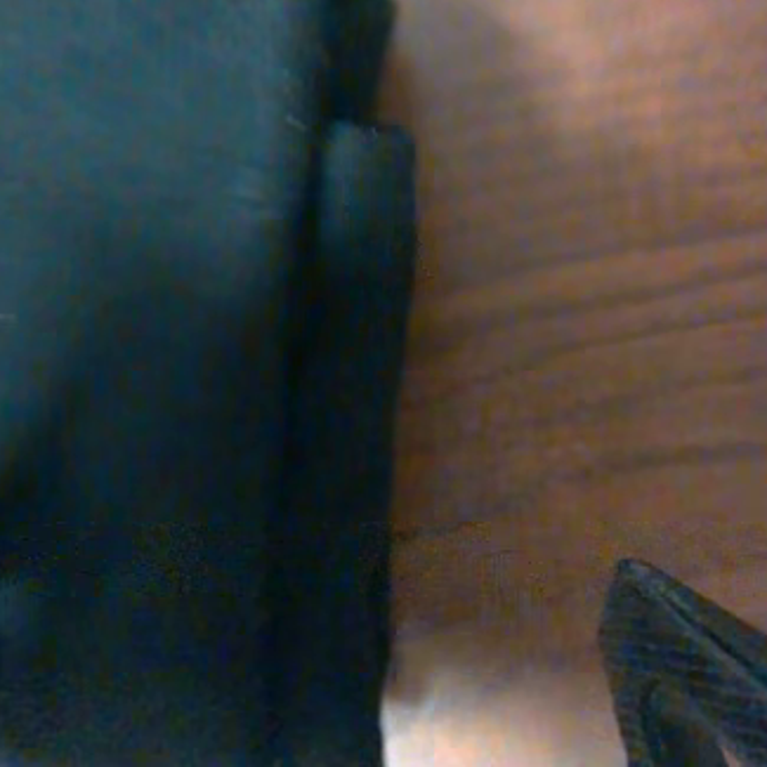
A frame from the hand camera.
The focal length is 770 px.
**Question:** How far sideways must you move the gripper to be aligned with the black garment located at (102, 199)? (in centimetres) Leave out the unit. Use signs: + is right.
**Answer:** -3

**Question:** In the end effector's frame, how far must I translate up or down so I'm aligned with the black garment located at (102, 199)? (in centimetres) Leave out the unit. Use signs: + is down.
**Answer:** -4

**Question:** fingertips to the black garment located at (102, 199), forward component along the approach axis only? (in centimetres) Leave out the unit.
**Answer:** 4

